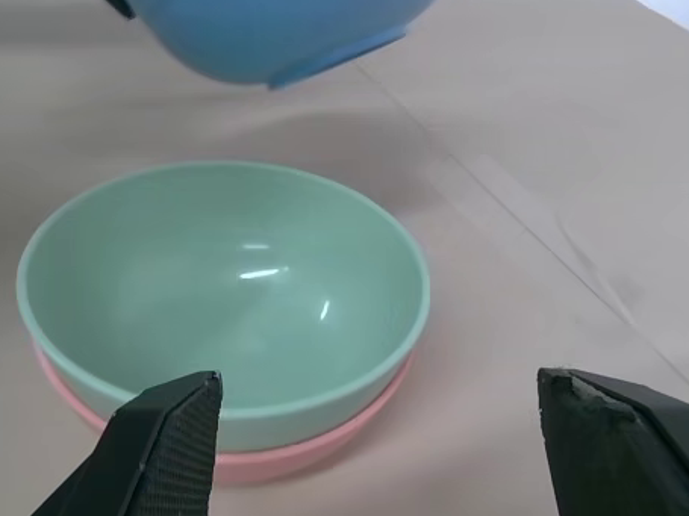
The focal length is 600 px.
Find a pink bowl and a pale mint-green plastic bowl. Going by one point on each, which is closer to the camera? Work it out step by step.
Pink bowl: at (236, 468), depth ~ 19.9 cm
Pale mint-green plastic bowl: at (264, 274), depth ~ 27.6 cm
Depths: 19.9 < 27.6
Answer: pink bowl
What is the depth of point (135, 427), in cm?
7.4
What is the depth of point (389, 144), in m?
0.41
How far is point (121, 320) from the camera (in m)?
0.25
